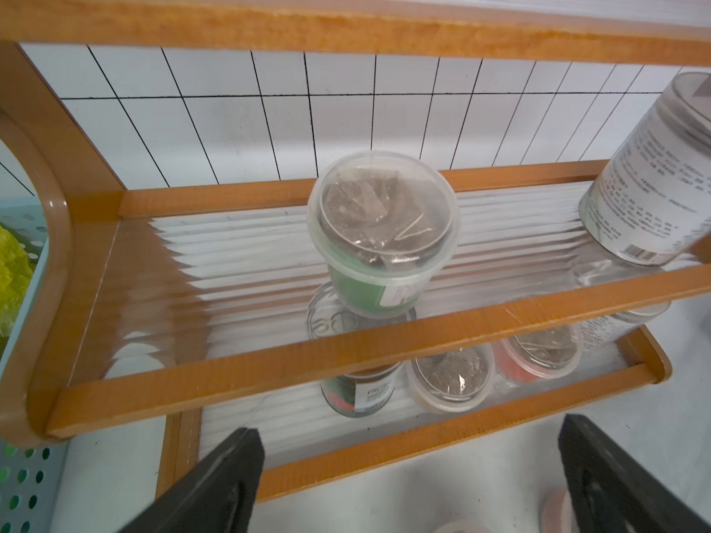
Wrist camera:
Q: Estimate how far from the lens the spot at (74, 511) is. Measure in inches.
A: 10.0 in.
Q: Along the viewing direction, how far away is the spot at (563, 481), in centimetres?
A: 26.2 cm.
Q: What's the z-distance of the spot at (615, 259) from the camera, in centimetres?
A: 20.8 cm.
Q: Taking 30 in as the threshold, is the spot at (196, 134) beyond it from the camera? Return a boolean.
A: False
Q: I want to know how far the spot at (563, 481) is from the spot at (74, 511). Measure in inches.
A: 16.2 in.
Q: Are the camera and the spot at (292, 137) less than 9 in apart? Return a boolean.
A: False
